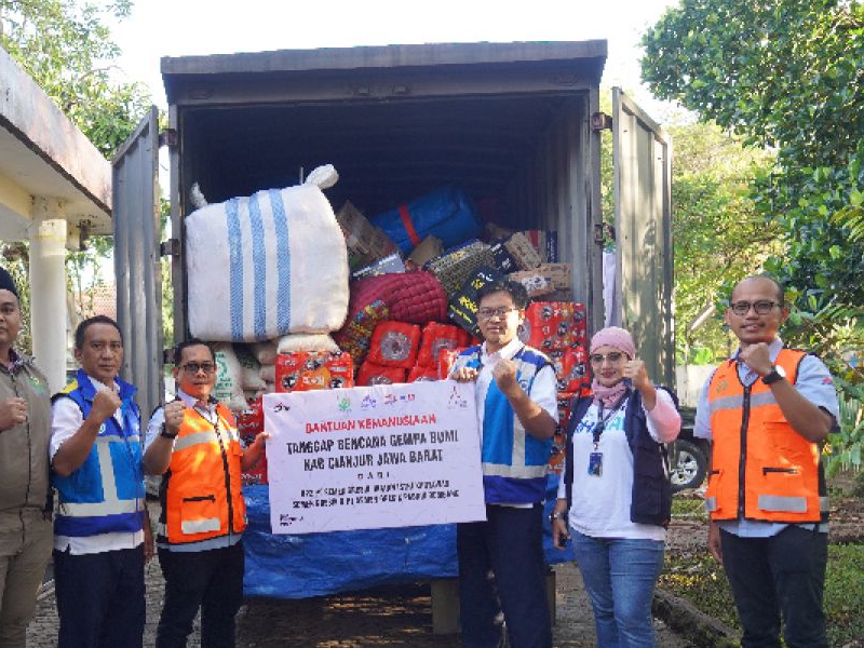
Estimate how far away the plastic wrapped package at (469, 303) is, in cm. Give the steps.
Edge pixels: (490, 266), (460, 327)
Physical span ≈ 36.5 cm
Span in the image = √((490 − 460)² + (327 − 266)²) = 68 px
Focal length ≈ 960 px
Distance from the camera = focal length × physical span ÷ span in the image = 960 × 36.5 ÷ 68 = 515.3 cm
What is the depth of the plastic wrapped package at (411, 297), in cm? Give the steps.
Edge pixels: (383, 298), (447, 298)
Physical span ≈ 34.2 cm
Span in the image = 447 − 383 = 64 px
Distance from the camera = focal length × physical span ÷ span in the image = 960 × 34.2 ÷ 64 = 513.0 cm
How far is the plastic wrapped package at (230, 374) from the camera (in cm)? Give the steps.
Edge pixels: (221, 343), (233, 412)
Physical span ≈ 35.5 cm
Span in the image = √((233 − 221)² + (412 − 343)²) = 70 px
Distance from the camera = focal length × physical span ÷ span in the image = 960 × 35.5 ÷ 70 = 486.9 cm
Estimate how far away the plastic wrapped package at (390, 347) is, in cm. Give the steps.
Edge pixels: (370, 340), (419, 348)
Physical span ≈ 26.1 cm
Span in the image = √((419 − 370)² + (348 − 340)²) = 50 px
Distance from the camera = focal length × physical span ÷ span in the image = 960 × 26.1 ÷ 50 = 501.1 cm
